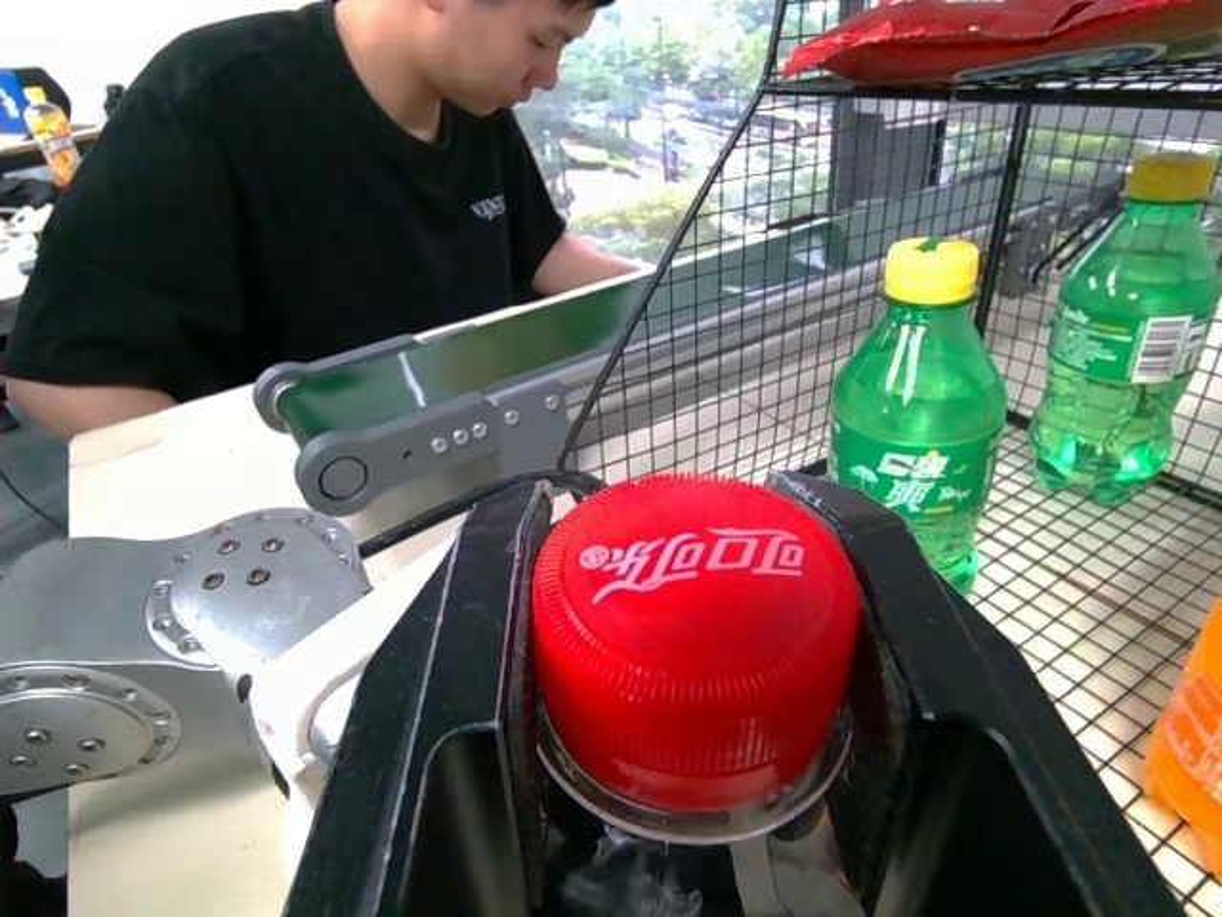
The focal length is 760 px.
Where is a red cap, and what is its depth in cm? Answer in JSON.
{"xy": [697, 610], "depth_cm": 6.4}
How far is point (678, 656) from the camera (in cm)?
6.2
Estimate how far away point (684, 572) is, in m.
0.068
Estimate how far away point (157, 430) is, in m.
0.548
